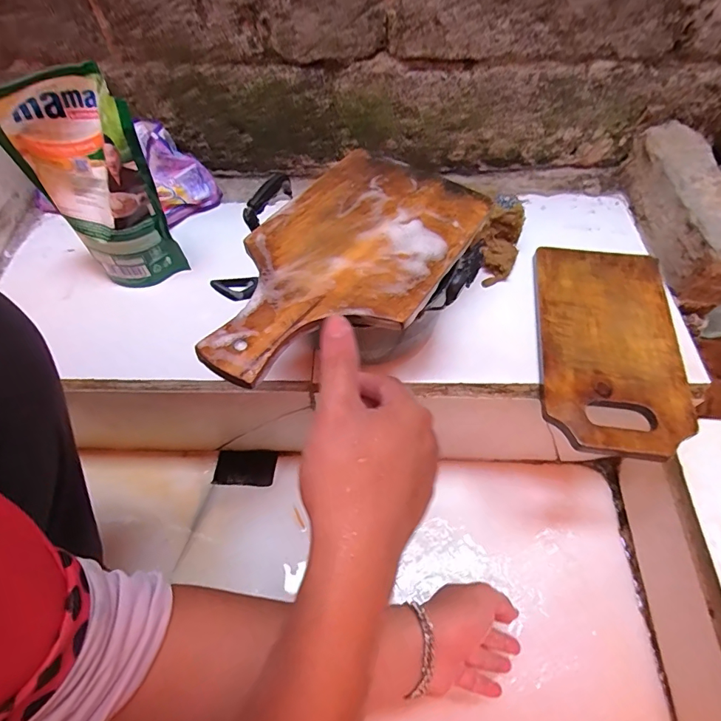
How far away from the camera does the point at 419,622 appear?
0.35m

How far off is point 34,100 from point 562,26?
0.51m

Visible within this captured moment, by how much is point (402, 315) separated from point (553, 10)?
1.218ft

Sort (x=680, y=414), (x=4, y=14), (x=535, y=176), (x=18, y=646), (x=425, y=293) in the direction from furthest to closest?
1. (x=535, y=176)
2. (x=4, y=14)
3. (x=680, y=414)
4. (x=425, y=293)
5. (x=18, y=646)

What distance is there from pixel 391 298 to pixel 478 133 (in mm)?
340

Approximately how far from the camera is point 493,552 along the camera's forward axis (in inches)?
21.56

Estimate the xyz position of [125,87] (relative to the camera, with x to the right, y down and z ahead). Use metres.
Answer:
(-0.281, -0.326, 0.518)

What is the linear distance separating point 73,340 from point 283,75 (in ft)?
1.33

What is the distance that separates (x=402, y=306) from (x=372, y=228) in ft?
0.30

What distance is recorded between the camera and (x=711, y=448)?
473 mm

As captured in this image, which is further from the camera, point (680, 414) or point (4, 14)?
point (4, 14)

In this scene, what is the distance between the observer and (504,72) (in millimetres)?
491

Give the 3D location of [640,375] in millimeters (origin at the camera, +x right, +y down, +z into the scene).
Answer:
(272, 15, 422)

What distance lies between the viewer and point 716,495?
1.478 ft

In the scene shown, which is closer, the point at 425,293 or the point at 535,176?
the point at 425,293

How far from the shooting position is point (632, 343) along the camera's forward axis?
44.0cm

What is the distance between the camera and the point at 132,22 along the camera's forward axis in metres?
0.47

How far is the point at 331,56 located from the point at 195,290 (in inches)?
12.24

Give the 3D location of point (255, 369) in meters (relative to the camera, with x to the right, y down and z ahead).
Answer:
(-0.074, 0.006, 0.304)

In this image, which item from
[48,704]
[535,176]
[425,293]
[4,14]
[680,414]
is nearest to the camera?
[48,704]

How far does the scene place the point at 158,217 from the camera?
1.527 ft

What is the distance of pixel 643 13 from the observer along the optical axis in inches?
17.20

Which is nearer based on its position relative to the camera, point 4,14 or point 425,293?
point 425,293
